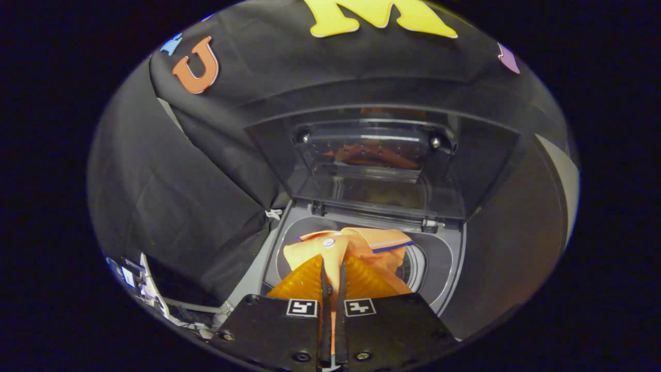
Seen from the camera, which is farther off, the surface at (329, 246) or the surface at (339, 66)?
The surface at (339, 66).
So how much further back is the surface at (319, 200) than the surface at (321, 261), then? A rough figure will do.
17 centimeters.
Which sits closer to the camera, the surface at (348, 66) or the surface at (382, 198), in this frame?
The surface at (382, 198).
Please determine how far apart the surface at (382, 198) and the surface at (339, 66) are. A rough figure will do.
38 centimeters.
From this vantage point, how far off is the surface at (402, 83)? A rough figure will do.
32 centimeters.
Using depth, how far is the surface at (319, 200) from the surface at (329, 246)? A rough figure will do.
16 centimeters.
